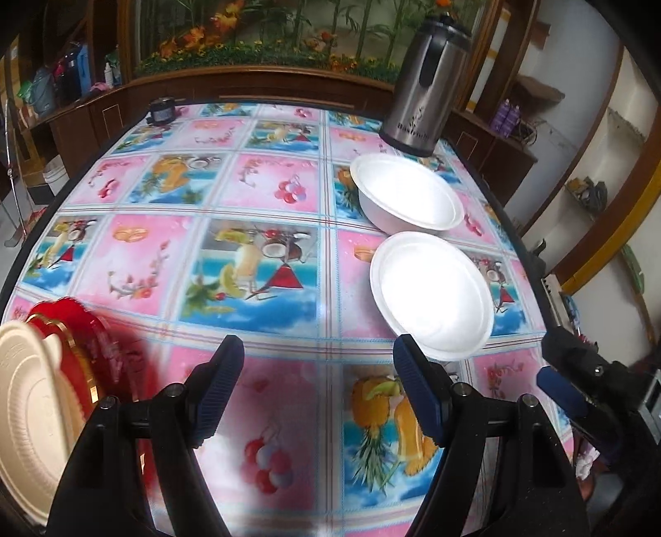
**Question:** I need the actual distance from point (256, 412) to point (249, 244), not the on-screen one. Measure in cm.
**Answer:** 16.3

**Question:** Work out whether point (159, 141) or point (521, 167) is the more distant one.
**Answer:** point (521, 167)

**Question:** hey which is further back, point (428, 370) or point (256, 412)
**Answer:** point (256, 412)

